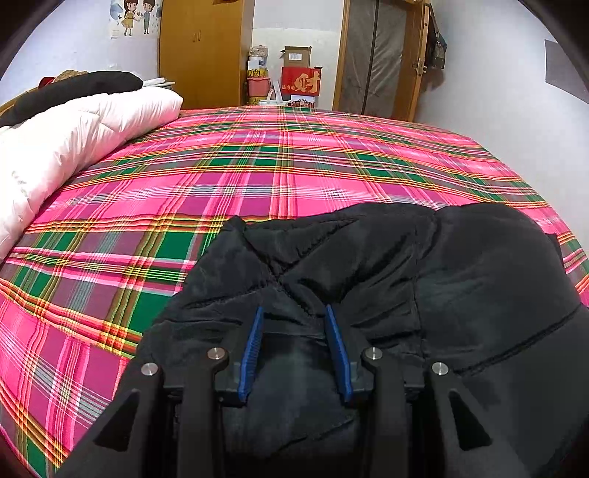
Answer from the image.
| sensor-to-pixel (x=355, y=397) distance | 0.062 m |
| the black quilted jacket at (x=423, y=268) z distance from camera | 0.136 m |
| farther item, pixel (x=304, y=179) vs pixel (x=303, y=327) | pixel (x=304, y=179) |
